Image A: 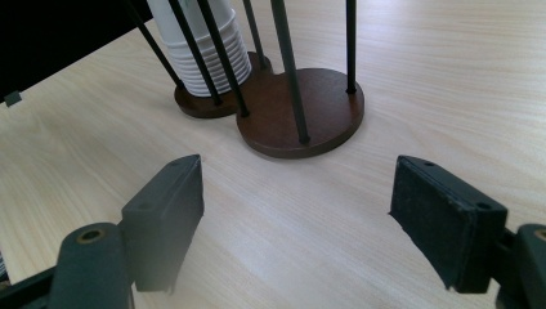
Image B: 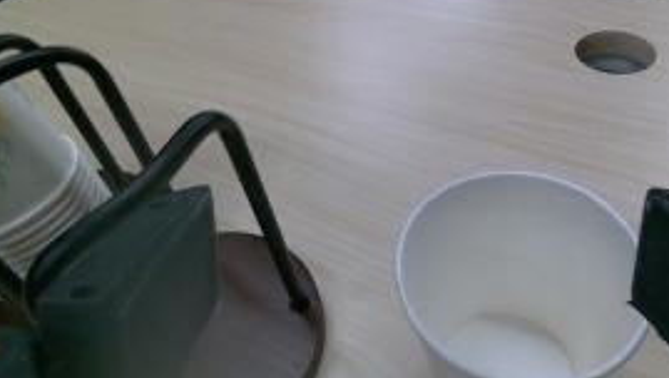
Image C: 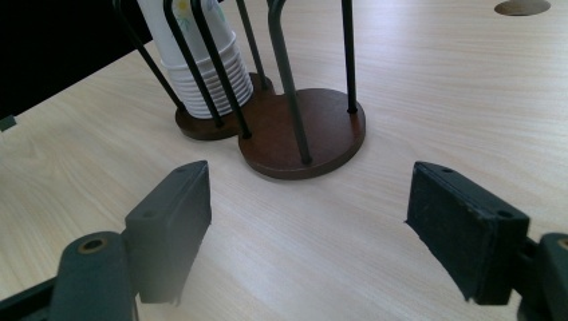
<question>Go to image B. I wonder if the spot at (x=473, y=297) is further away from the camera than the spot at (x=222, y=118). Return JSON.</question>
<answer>{"answer": true}</answer>
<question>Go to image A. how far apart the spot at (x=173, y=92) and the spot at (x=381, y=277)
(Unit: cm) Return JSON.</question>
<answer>{"answer_cm": 28.3}</answer>
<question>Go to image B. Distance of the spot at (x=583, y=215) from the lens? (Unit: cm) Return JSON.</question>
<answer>{"answer_cm": 16.9}</answer>
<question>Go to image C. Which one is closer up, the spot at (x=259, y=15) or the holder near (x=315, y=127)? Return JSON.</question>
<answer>{"answer": "holder near (x=315, y=127)"}</answer>
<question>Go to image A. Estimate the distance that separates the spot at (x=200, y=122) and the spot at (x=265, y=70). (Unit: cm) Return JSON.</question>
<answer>{"answer_cm": 8.5}</answer>
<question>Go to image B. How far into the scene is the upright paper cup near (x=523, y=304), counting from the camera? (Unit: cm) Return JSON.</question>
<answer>{"answer_cm": 21.9}</answer>
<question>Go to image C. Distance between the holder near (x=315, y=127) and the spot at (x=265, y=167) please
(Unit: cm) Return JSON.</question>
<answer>{"answer_cm": 5.4}</answer>
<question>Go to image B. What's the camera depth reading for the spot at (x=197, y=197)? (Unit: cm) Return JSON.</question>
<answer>{"answer_cm": 9.4}</answer>
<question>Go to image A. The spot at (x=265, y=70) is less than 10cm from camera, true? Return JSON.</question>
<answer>{"answer": false}</answer>
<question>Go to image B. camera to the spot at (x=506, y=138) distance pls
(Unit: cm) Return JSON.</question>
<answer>{"answer_cm": 29.6}</answer>
